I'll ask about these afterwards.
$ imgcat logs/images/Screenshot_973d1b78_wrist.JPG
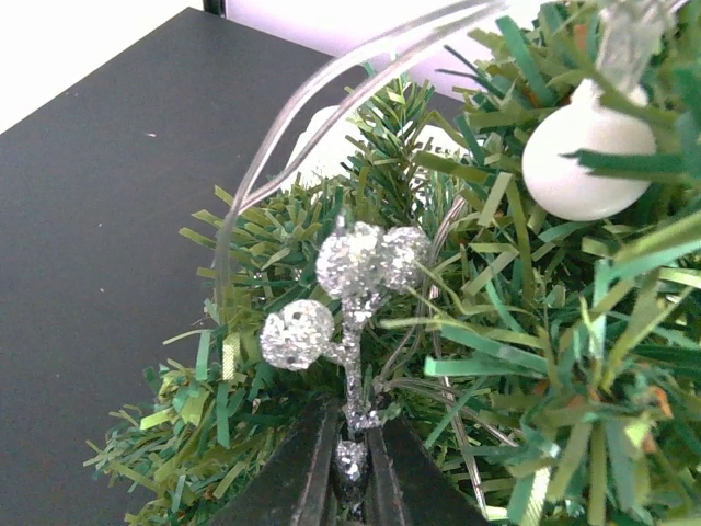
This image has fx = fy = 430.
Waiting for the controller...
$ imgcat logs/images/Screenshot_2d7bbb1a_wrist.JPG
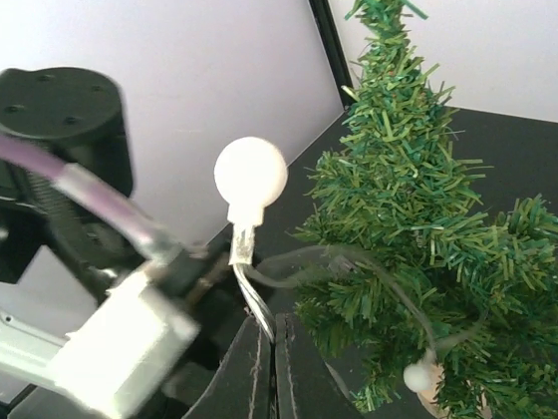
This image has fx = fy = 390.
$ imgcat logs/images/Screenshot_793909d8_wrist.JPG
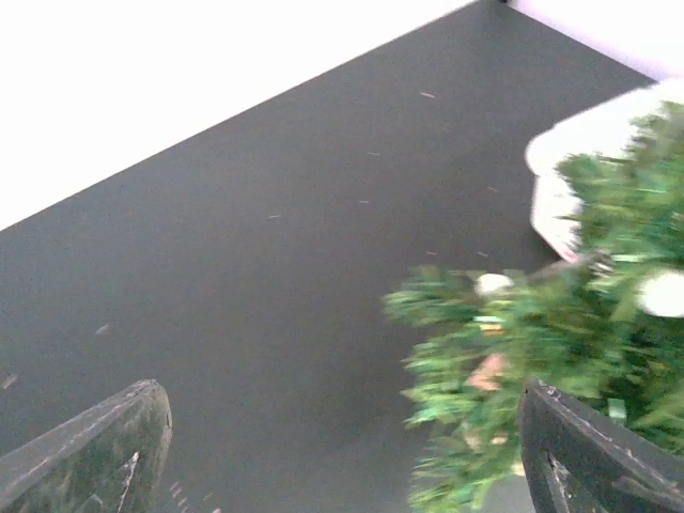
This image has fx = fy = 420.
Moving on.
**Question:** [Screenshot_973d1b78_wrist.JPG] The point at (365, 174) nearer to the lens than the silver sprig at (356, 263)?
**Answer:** no

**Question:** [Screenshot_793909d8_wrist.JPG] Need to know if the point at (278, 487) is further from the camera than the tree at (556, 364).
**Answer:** yes

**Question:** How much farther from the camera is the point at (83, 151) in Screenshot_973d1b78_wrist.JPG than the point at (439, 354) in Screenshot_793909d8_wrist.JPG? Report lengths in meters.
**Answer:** 0.321m

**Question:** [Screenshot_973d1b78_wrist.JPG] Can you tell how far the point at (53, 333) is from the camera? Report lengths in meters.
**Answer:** ~0.378m

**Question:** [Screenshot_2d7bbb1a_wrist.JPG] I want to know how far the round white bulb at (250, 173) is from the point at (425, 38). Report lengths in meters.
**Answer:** ~0.806m

